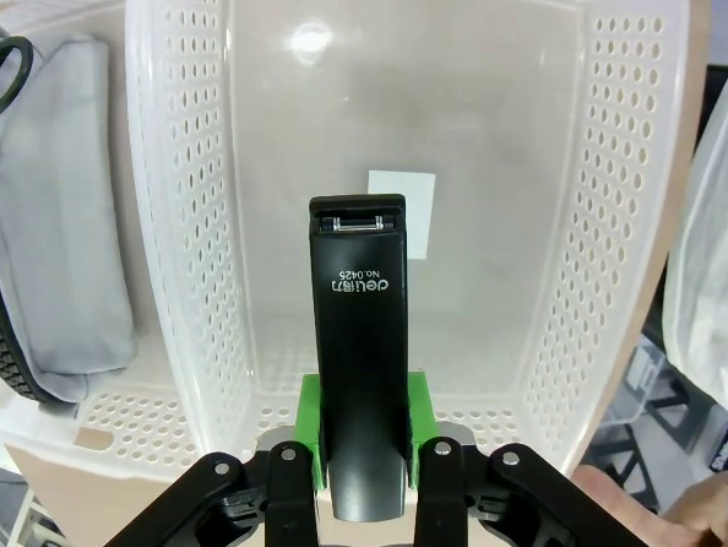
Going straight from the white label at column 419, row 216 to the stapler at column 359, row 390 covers 13.4 cm.
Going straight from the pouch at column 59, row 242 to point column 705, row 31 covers 40.6 cm.
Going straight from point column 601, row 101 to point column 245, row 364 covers 25.6 cm.
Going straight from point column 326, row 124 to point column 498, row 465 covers 17.7 cm.
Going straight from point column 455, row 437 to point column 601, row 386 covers 13.2 cm.
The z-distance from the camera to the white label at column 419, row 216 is 23.9 cm.
